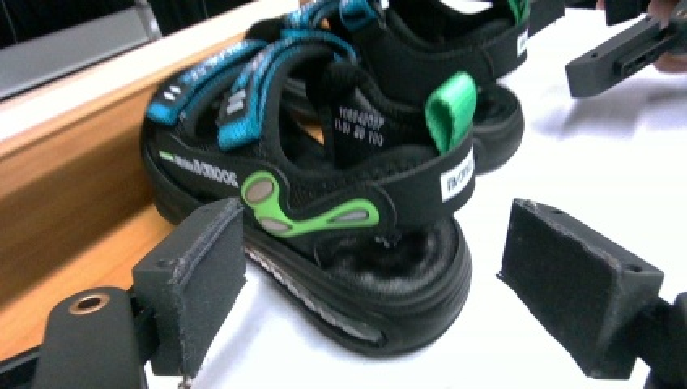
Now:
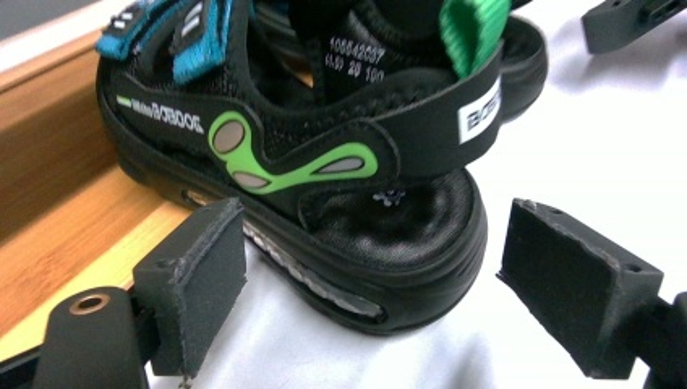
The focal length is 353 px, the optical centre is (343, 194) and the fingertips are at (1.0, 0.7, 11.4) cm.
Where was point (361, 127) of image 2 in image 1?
[366, 188]
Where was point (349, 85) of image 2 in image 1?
[354, 144]
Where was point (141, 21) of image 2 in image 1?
[187, 95]
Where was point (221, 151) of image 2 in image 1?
[251, 201]
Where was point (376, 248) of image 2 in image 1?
[378, 282]
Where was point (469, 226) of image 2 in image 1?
[454, 264]
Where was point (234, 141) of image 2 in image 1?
[263, 195]
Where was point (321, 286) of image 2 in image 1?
[331, 314]
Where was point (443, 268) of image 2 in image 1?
[433, 299]
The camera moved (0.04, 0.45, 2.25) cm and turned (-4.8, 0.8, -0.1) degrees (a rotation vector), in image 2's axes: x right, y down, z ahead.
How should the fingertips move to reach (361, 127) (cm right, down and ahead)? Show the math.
In image 1: (366, 188)
Lens distortion: small
Corrected for the turn = (366, 188) rotated by (4.8, -0.8, 0.1) degrees = (361, 158)
Shift in y = 158 - 127 = 31 px
Pixels from centre = 158 - 194 = -36 px
Depth = (focal length * move down - pixels from centre * move ahead) / shift = (353 * 0.45 - (-36) * 2.25) / 31 = (158.85 - (-81)) / 31 = 239.85 / 31 = 7.7 cm
Right of the camera = (x - centre x) * depth / focal length = (361 - 343) * 7.7 / 353 = 0.4 cm
Down from the camera = (y - centre y) * depth / focal length = (127 - 194) * 7.7 / 353 = -1.5 cm
From the fingertips = (right, down, depth) - fingertips = (0.4, -1.5, 7.7) - (1.0, 0.7, 11.4) = (-0.6, -2.2, -3.7) cm
Is that point where the fingertips would close? no
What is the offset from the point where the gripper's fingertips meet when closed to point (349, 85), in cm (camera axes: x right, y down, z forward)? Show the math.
In image 1: (354, 144)
Lens distortion: small
Corrected for the turn = (354, 144) rotated by (4.8, -0.8, 0.1) degrees = (349, 113)
Shift in y = 113 - 85 = 28 px
Pixels from centre = 113 - 194 = -81 px
Depth = (focal length * move down - pixels from centre * move ahead) / shift = (353 * 0.45 - (-81) * 2.25) / 28 = (158.85 - (-182.25)) / 28 = 341.1 / 28 = 12.2 cm
Right of the camera = (x - centre x) * depth / focal length = (349 - 343) * 12.2 / 353 = 0.2 cm
Down from the camera = (y - centre y) * depth / focal length = (85 - 194) * 12.2 / 353 = -3.8 cm
From the fingertips = (right, down, depth) - fingertips = (0.2, -3.8, 12.2) - (1.0, 0.7, 11.4) = (-0.8, -4.5, 0.8) cm
Is that point where the fingertips would close? no
